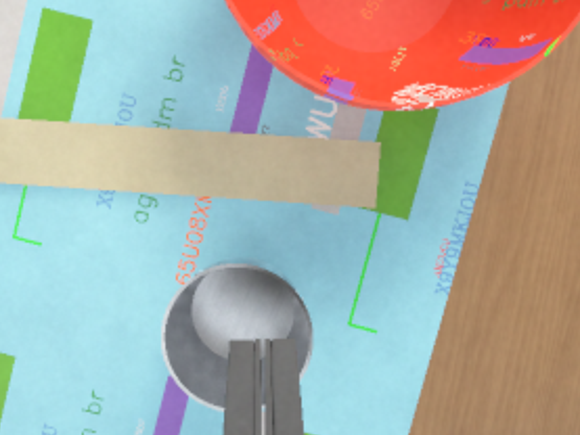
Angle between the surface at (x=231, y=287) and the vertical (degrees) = 90
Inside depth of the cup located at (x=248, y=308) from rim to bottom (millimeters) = 38
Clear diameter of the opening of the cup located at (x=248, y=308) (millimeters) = 54
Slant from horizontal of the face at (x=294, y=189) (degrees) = 0
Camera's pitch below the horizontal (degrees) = 84
